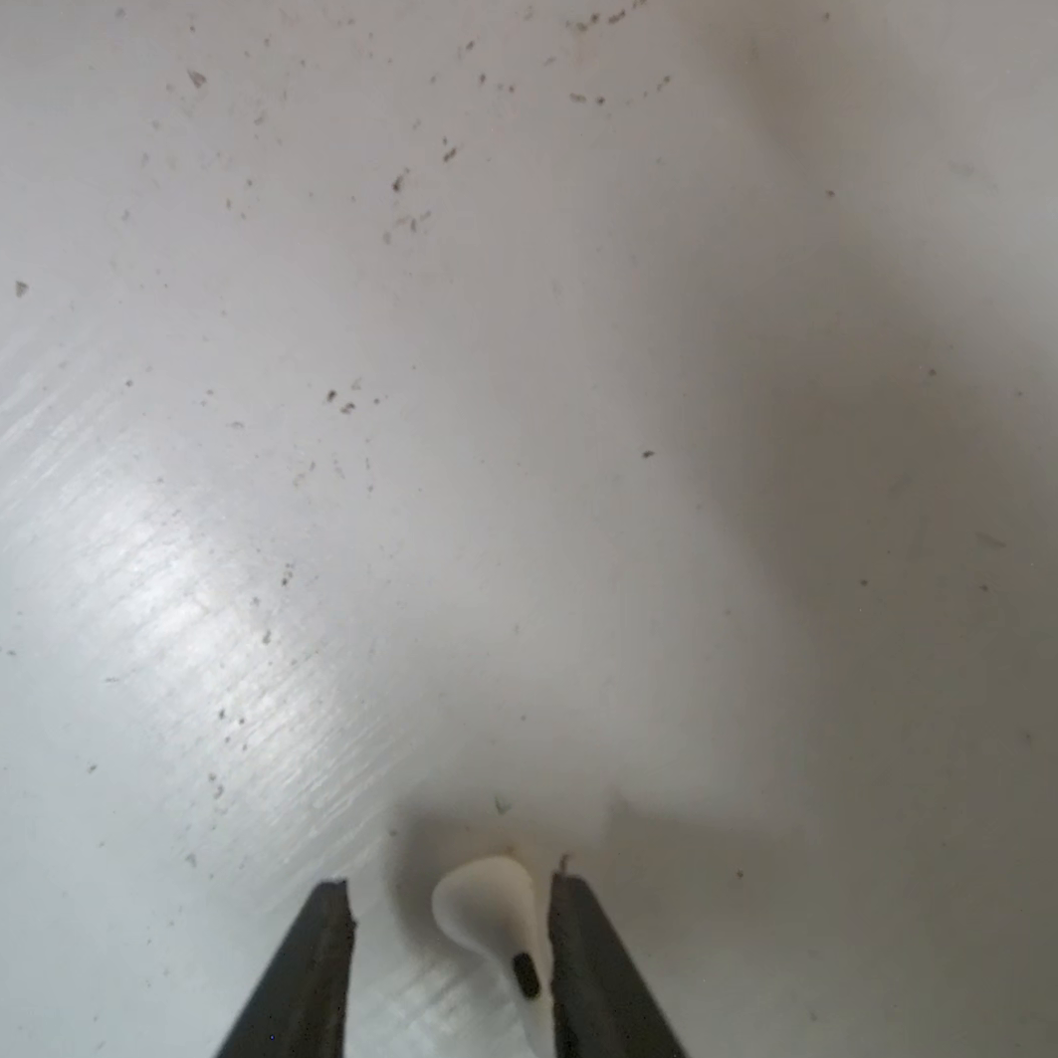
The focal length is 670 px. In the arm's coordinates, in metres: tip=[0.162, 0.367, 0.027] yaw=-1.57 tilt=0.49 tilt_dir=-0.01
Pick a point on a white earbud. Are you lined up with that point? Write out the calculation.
White earbud: pixel (488, 893)
Where the gripper would land: (442, 867)
Error right in the picture ~ 0.008 m
Error up in the picture ~ -0.004 m
Picture right, in the arm's axes = (cos(yaw), sin(yaw)) = (cos(-1.57), sin(-1.57)) = (0.001, -1.000)
Picture up, in the arm's axes = (-sin(yaw), cos(yaw)) = (1.000, 0.001)
Move = error right * picture right + error up * picture up = 0.008 * (0.001, -1.000) + (-0.004) * (1.000, 0.001) = (-0.004, -0.008) m
New position = tip + move = (0.162, 0.367) + (-0.004, -0.008) = (0.158, 0.359) m
Length of the move = sqrt((-0.004)**2 + (-0.008)**2) = 0.009 m
Lined up (within 0.02 m)? 0.009 < 0.02, so yes
